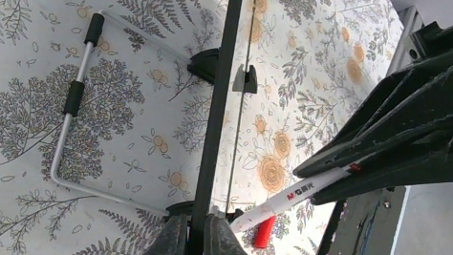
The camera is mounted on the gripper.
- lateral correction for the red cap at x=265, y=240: right
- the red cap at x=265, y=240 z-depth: 411 mm
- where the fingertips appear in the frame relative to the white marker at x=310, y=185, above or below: below
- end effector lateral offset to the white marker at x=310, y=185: right by 56 mm
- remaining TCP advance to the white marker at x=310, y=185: 52 mm
